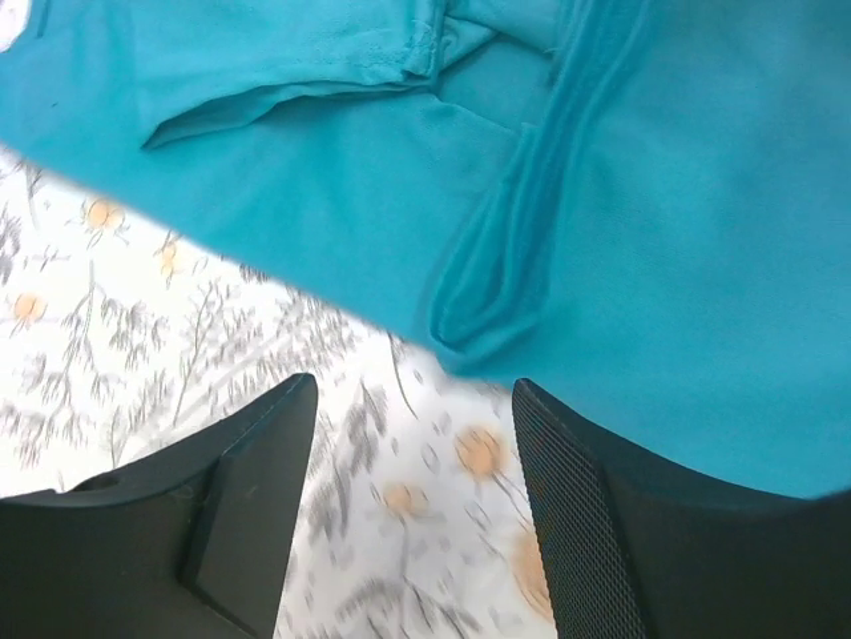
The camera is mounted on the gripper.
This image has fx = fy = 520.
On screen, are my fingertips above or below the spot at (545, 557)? above
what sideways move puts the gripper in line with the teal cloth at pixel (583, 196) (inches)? 2.6 to the right
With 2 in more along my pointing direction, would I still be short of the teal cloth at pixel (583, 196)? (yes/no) yes
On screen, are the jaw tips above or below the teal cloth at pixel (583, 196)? below
